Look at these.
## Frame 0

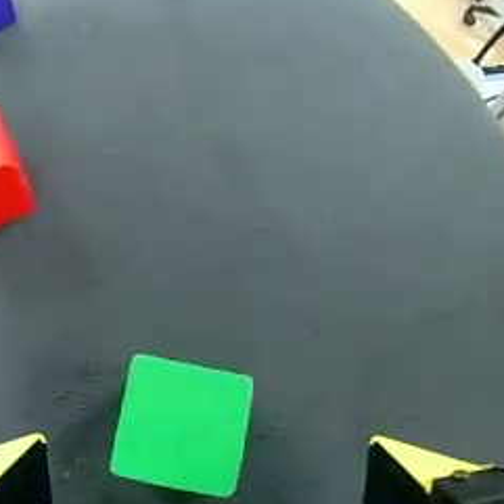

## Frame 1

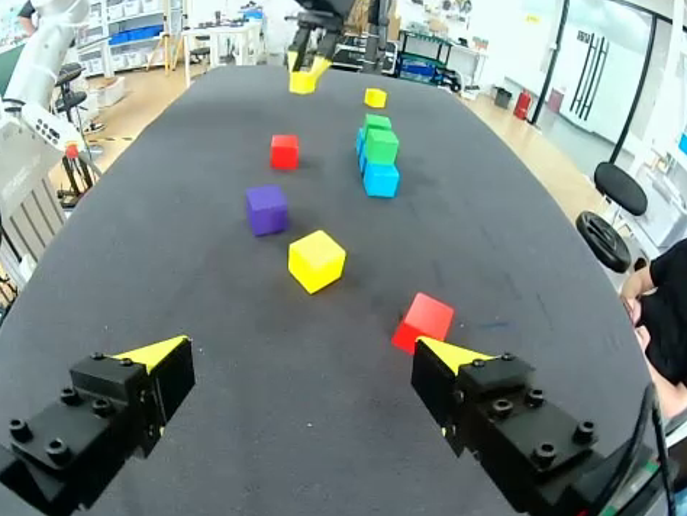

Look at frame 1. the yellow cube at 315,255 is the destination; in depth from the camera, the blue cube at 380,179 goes closer
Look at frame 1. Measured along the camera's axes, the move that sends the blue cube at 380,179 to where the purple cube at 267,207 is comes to 109 millimetres left, 37 millimetres down and 64 millimetres back.
